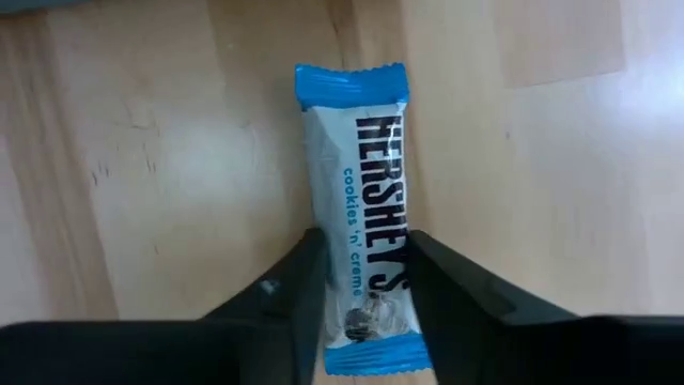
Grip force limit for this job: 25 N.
Say the depth of the light blue candy bar at <363, 214>. Tell me briefly. Roughly 3.4 inches from the viewpoint.
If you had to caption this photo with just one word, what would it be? Candy
Work out how far the point at <488, 350> is from the camera's viewpoint. Tell me briefly. Its depth is about 2.4 inches.
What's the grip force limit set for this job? The grip force limit is 25 N.
What depth would a depth sensor at the camera report for the point at <477, 87>? Tell me briefly. Roughly 3.8 inches.
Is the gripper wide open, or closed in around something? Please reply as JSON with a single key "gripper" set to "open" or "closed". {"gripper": "closed"}
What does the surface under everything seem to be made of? It seems to be made of light-coloured wood or a wood-look laminate.
